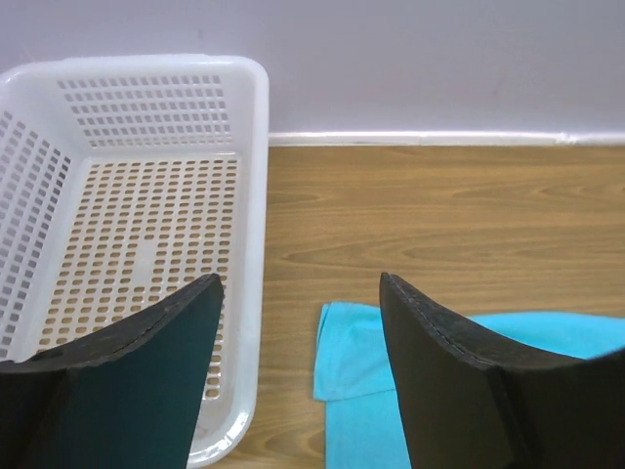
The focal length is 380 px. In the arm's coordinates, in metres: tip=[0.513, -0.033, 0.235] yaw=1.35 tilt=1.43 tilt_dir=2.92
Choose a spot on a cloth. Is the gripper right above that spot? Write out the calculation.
Cloth: at (354, 383)
Where the gripper would land: (309, 384)
Gap right in the picture ≈ 0.040 m
Gap up in the picture ≈ 0.000 m
Picture right, in the arm's axes = (cos(yaw), sin(yaw)) = (cos(1.35), sin(1.35)) = (0.219, 0.976)
Picture up, in the arm's axes = (-sin(yaw), cos(yaw)) = (-0.976, 0.219)
Move = gap right · picture right + gap up · picture up = 0.040 · (0.219, 0.976) + 0.000 · (-0.976, 0.219) = (0.009, 0.039) m
Goal = tip + move = (0.513, -0.033) + (0.009, 0.039) = (0.522, 0.006) m
Distance to move = √(0.009² + 0.039²) = 0.040 m
Lined up (within 0.02 m)? 0.040 ≥ 0.02, so no
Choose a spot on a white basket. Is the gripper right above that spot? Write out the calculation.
White basket: at (133, 156)
Where the gripper would land: (309, 384)
Gap right in the picture ≈ -0.204 m
Gap up in the picture ≈ 0.244 m
Picture right, in the arm's axes = (cos(yaw), sin(yaw)) = (cos(1.35), sin(1.35)) = (0.219, 0.976)
Picture up, in the arm's axes = (-sin(yaw), cos(yaw)) = (-0.976, 0.219)
Move = gap right · picture right + gap up · picture up = -0.204 · (0.219, 0.976) + 0.244 · (-0.976, 0.219) = (-0.283, -0.146) m
Goal = tip + move = (0.513, -0.033) + (-0.283, -0.146) = (0.230, -0.179) m
Distance to move = √((-0.283)² + (-0.146)²) = 0.318 m
Lined up (within 0.02 m)? 0.318 ≥ 0.02, so no
